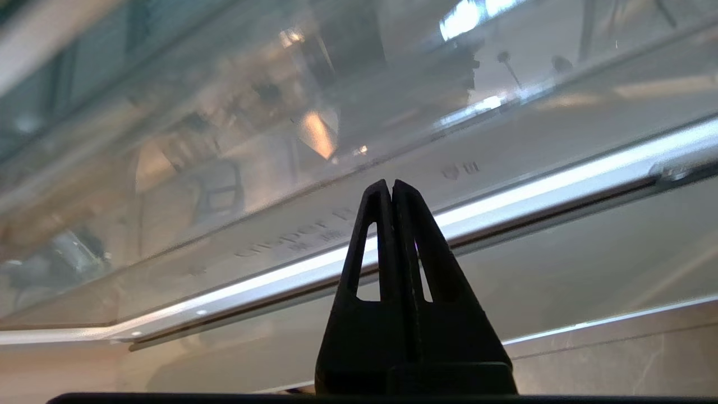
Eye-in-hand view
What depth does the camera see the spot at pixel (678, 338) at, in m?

Around 0.67m.

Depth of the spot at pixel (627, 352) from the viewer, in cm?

Around 70cm.

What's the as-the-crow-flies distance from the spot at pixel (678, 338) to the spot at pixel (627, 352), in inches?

Around 3in.

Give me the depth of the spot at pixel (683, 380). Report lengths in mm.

Around 655mm.

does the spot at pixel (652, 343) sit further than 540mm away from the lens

Yes.

